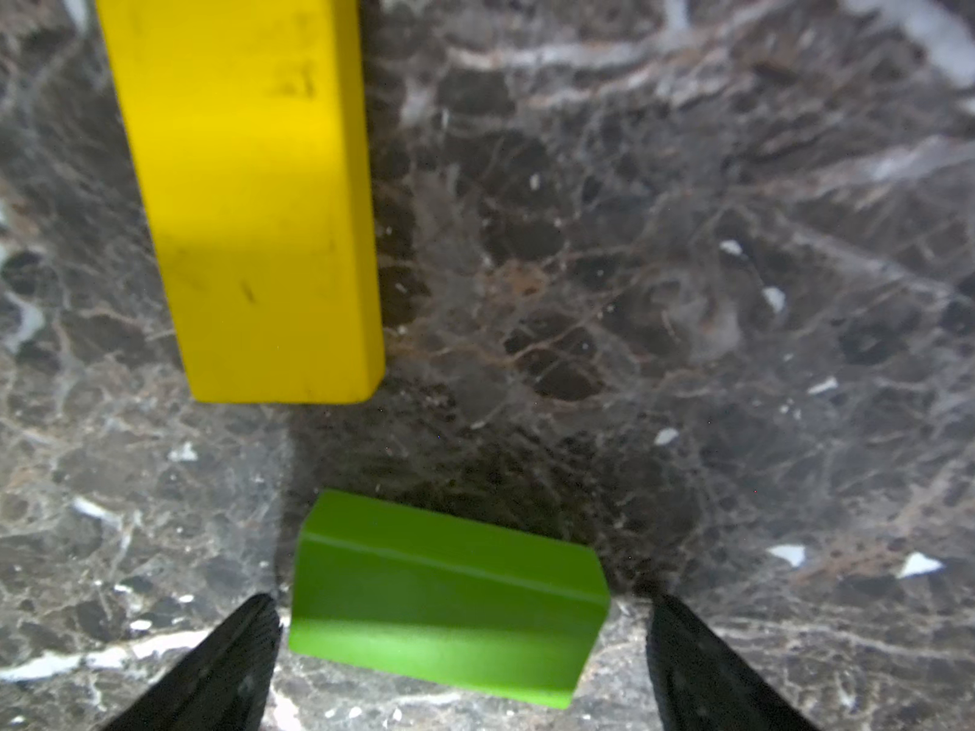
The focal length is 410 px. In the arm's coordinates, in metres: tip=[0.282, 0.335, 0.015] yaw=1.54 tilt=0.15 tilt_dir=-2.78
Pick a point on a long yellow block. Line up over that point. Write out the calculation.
Long yellow block: at (253, 203)
Going straight down, the gripper lands at: (462, 607)
Error right in the image ≈ -0.028 m
Error up in the image ≈ 0.080 m
Image right, in the arm's axes = (cos(yaw), sin(yaw)) = (cos(1.54), sin(1.54)) = (0.031, 1.000)
Image up, in the arm's axes = (-sin(yaw), cos(yaw)) = (-1.000, 0.031)
Move = error right × image right + error up × image up = -0.028 × (0.031, 1.000) + 0.080 × (-1.000, 0.031) = (-0.081, -0.026) m
Goal = tip + move = (0.282, 0.335) + (-0.081, -0.026) = (0.201, 0.309) m
Distance to move = √((-0.081)² + (-0.026)²) = 0.085 m
Already lined up (within 0.02 m)? 0.085 ≥ 0.02, so no
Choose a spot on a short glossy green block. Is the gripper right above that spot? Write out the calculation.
Short glossy green block: at (444, 607)
Going straight down, the gripper lands at: (462, 607)
Error right in the image ≈ -0.002 m
Error up in the image ≈ 0.015 m
Image right, in the arm's axes = (cos(yaw), sin(yaw)) = (cos(1.54), sin(1.54)) = (0.031, 1.000)
Image up, in the arm's axes = (-sin(yaw), cos(yaw)) = (-1.000, 0.031)
Move = error right × image right + error up × image up = -0.002 × (0.031, 1.000) + 0.015 × (-1.000, 0.031) = (-0.015, -0.002) m
Goal = tip + move = (0.282, 0.335) + (-0.015, -0.002) = (0.267, 0.333) m
Distance to move = √((-0.015)² + (-0.002)²) = 0.015 m
Lined up (within 0.02 m)? 0.015 < 0.02, so yes
